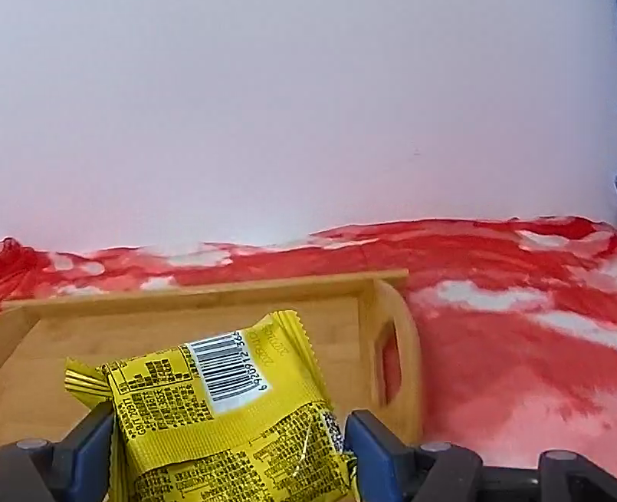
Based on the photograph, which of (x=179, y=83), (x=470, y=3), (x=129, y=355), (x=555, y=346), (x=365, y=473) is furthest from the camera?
(x=179, y=83)

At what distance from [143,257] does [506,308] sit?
1.373ft

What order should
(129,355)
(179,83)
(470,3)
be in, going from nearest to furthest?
(129,355) < (470,3) < (179,83)

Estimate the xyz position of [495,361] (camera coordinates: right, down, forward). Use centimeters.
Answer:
(13.3, 7.6, 38.3)

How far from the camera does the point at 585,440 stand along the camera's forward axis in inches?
11.80

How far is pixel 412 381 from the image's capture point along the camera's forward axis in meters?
0.31

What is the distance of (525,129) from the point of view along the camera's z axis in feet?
2.01

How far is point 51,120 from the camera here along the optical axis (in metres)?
0.64

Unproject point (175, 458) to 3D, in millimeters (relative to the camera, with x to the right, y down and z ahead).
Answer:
(-31, 49, 126)

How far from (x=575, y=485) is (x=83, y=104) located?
662mm

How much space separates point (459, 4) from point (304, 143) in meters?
0.23

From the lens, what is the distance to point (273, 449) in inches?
5.28

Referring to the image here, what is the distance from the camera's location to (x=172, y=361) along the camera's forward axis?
0.14 meters

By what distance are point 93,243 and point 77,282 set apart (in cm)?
11.0

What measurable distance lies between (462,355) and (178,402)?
0.30m

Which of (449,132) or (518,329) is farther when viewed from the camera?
(449,132)

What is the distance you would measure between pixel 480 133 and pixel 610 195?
188 millimetres

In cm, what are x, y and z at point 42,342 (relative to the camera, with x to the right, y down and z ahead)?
(-23.0, 7.9, 45.6)

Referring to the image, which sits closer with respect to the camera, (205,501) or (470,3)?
(205,501)

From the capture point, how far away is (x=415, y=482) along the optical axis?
9.6 centimetres

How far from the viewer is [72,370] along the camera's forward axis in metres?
0.14

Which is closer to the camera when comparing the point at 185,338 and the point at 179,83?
the point at 185,338

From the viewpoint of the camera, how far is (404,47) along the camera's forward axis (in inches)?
23.11
